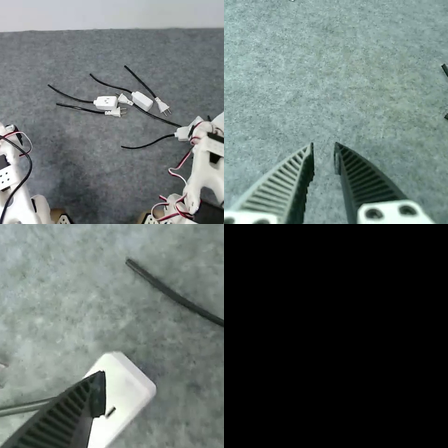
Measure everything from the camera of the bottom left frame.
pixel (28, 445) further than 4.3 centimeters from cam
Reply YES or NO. YES
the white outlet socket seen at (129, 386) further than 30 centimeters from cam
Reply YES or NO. NO
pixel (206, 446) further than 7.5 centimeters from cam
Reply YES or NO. YES
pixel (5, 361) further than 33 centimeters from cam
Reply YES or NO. NO
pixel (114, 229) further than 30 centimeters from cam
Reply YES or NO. NO
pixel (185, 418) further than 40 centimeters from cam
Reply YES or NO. NO
